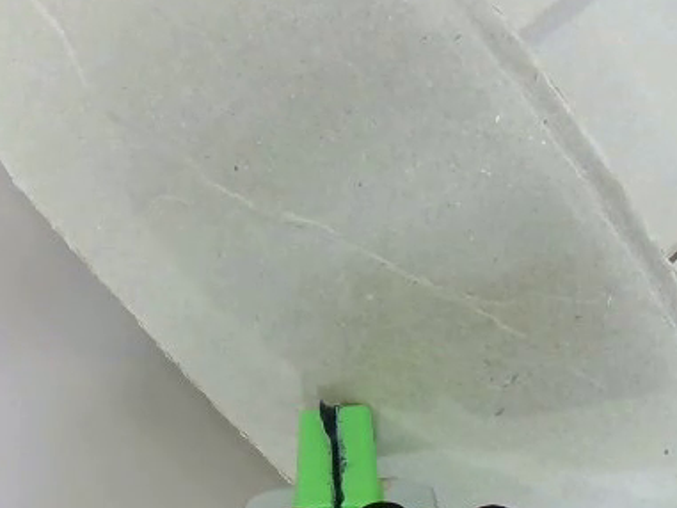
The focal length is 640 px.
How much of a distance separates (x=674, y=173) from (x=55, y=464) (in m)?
0.24

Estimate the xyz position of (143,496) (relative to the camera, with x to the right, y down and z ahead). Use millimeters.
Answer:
(-69, 87, 212)

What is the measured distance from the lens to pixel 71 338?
0.20 m

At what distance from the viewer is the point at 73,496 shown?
21.1cm

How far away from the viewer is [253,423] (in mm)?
178

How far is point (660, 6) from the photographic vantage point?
0.19 meters

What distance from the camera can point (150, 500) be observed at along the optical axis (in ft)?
0.70

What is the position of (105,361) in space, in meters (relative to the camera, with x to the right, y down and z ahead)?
(-0.076, 0.035, 0.200)

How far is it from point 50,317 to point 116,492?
2.73 inches

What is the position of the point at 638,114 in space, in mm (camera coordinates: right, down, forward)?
(100, -46, 195)

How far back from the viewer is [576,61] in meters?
0.19

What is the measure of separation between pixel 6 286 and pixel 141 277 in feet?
0.22

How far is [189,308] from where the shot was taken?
15.7 centimetres

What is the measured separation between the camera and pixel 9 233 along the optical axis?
0.617 ft

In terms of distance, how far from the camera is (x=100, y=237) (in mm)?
159
